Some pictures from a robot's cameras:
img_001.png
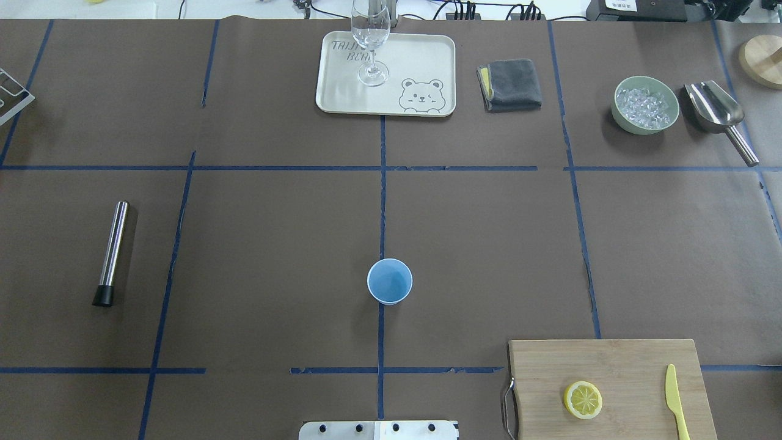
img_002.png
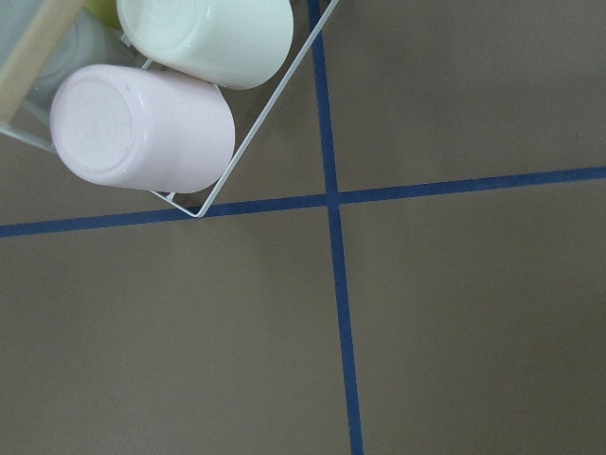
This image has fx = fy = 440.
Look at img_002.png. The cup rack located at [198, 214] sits 36.3 cm from the camera.
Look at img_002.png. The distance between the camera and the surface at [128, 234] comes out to 37.3 cm.
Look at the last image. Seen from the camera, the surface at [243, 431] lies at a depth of 36.8 cm.
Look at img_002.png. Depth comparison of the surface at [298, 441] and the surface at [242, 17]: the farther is the surface at [298, 441].
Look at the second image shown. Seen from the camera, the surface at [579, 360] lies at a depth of 36.0 cm.
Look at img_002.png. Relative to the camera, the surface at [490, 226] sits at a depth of 36.4 cm.
